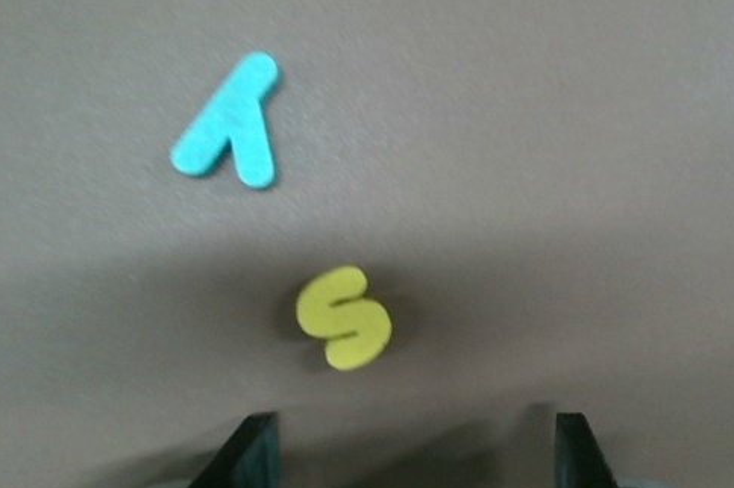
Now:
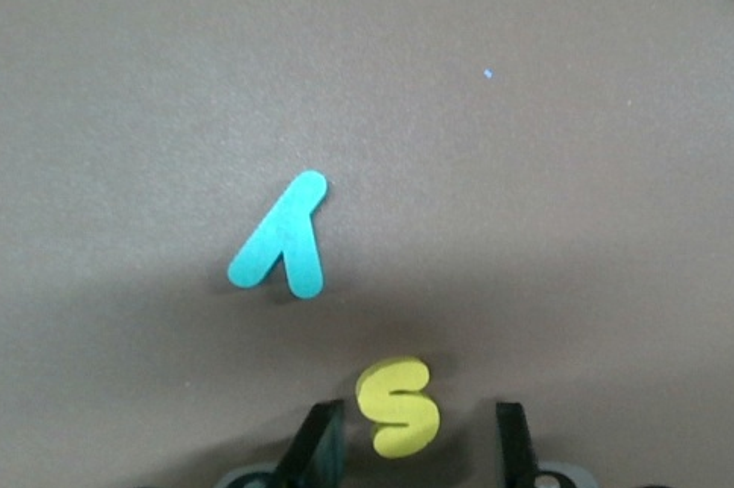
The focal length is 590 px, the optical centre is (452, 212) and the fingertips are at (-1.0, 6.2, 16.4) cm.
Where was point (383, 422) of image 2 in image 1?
[331, 337]
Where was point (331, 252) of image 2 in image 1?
[283, 141]
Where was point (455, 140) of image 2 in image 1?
[418, 33]
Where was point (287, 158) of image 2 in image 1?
[234, 41]
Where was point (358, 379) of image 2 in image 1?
[297, 297]
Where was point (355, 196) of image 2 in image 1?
[308, 85]
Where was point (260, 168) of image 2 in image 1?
[204, 51]
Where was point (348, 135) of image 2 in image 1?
[300, 21]
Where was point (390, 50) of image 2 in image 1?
out of view
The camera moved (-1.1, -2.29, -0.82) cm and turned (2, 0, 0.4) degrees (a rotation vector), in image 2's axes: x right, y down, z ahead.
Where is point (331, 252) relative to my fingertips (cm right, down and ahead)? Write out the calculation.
Match in image 1: (283, 141)
Lens distortion: small
Corrected for the turn = (283, 141) rotated by (-2, 0, -0.4) degrees = (283, 163)
Disparity in y = 163 - 252 = -89 px
Pixels from centre = 163 - 212 = -49 px
Depth = (focal length * move down - pixels from centre * move ahead) / disparity = (590 * (-2.29) - (-49) * (-0.82)) / (-89) = (-1351.1 - 40.18) / (-89) = -1391.28 / (-89) = 15.6 cm
Right of the camera = (x - centre x) * depth / focal length = (331 - 452) * 15.6 / 590 = -3.2 cm
Down from the camera = (y - centre y) * depth / focal length = (252 - 212) * 15.6 / 590 = 1.1 cm
Offset = (right, down, depth) - fingertips = (-3.2, 1.1, 15.6) - (-1.0, 6.2, 16.4) = (-2.2, -5.1, -0.8) cm
Between the fingers? no
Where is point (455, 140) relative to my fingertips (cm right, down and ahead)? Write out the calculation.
Match in image 1: (418, 33)
Lens distortion: small
Corrected for the turn = (418, 33) rotated by (-2, 0, -0.4) degrees = (417, 56)
Disparity in y = 56 - 140 = -84 px
Pixels from centre = 56 - 212 = -156 px
Depth = (focal length * move down - pixels from centre * move ahead) / disparity = (590 * (-2.29) - (-156) * (-0.82)) / (-84) = (-1351.1 - 127.92) / (-84) = -1479.02 / (-84) = 17.6 cm
Right of the camera = (x - centre x) * depth / focal length = (455 - 452) * 17.6 / 590 = 0.1 cm
Down from the camera = (y - centre y) * depth / focal length = (140 - 212) * 17.6 / 590 = -2.1 cm
Offset = (right, down, depth) - fingertips = (0.1, -2.1, 17.6) - (-1.0, 6.2, 16.4) = (1.1, -8.3, 1.2) cm
Between the fingers? no
